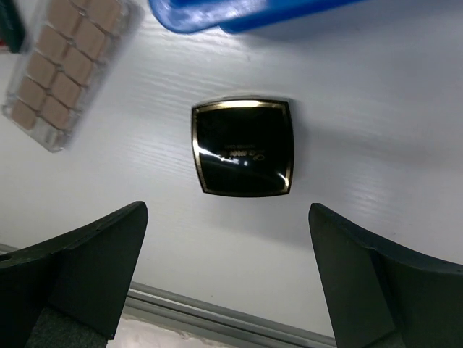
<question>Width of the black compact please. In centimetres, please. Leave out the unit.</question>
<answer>6.5</answer>
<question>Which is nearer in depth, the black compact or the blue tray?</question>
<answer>blue tray</answer>
